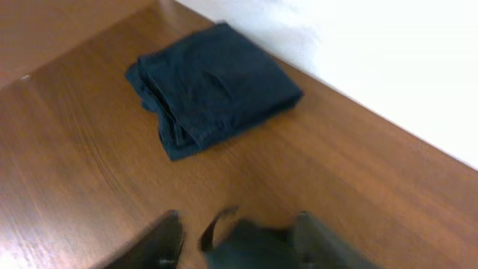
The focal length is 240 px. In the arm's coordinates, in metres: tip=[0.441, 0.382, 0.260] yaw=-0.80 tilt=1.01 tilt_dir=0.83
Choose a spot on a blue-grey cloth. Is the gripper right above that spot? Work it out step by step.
Blue-grey cloth: pixel (213, 85)
Spot straight below the gripper: below the picture
Offset right in the picture ≈ -0.069 m
Offset up in the picture ≈ 0.305 m
Picture right, in the arm's axes = (cos(yaw), sin(yaw)) = (cos(-0.80), sin(-0.80)) = (0.697, -0.717)
Picture up, in the arm's axes = (-sin(yaw), cos(yaw)) = (0.717, 0.697)
Move = offset right × picture right + offset up × picture up = -0.069 × (0.697, -0.717) + 0.305 × (0.717, 0.697) = (0.171, 0.262) m
New position = tip + move = (0.441, 0.382) + (0.171, 0.262) = (0.612, 0.644) m
Length of the move = √(0.171² + 0.262²) = 0.313 m
Lined up (within 0.02 m)? 0.313 ≥ 0.02, so no
